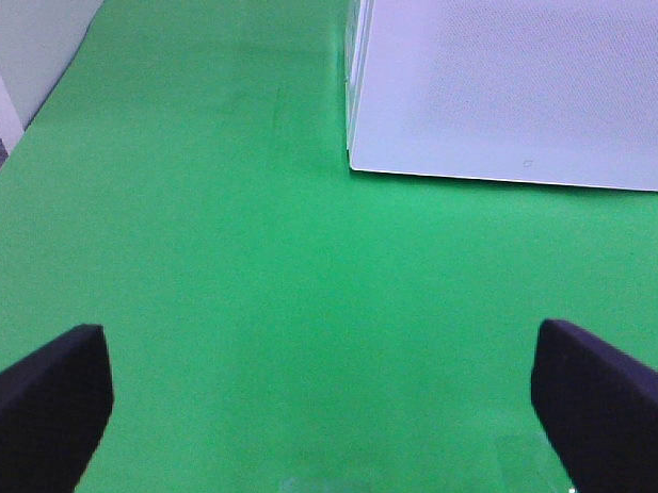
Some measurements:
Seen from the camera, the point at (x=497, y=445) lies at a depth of 37.6 centimeters.
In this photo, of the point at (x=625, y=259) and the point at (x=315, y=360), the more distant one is the point at (x=625, y=259).
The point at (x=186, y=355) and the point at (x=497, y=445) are 23.4 centimeters apart.
